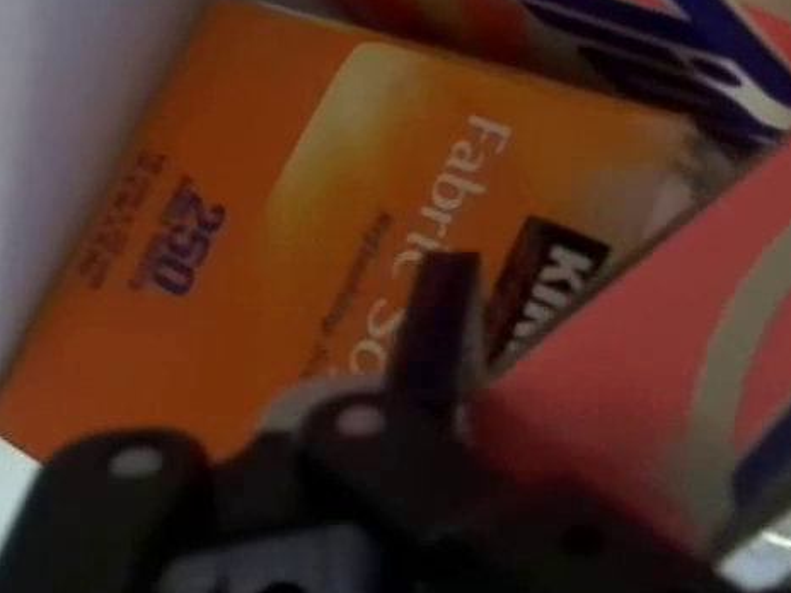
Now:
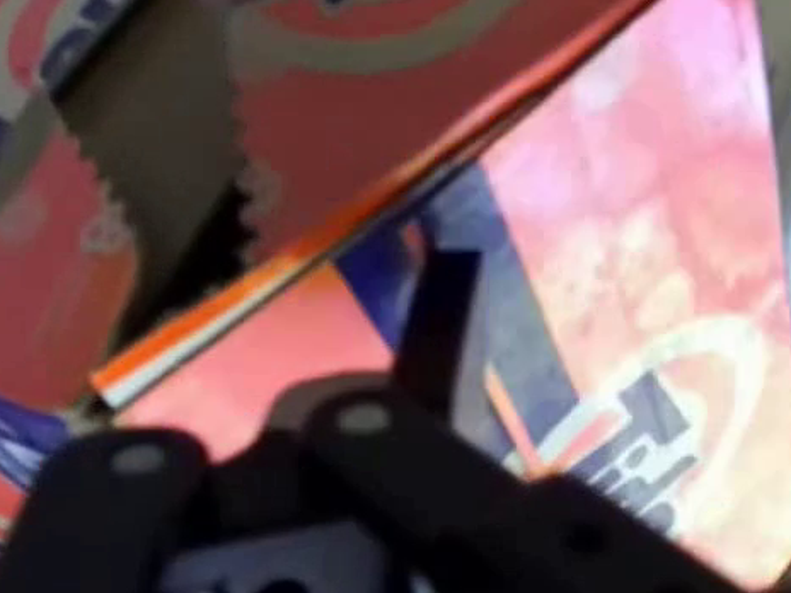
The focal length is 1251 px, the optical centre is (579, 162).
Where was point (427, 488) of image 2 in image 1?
on the gripper
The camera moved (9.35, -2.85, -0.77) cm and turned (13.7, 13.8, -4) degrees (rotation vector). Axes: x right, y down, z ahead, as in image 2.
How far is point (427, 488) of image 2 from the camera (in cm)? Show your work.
Match in image 1: it moves with the camera, so can't triangulate
Depth ≈ 10.3 cm
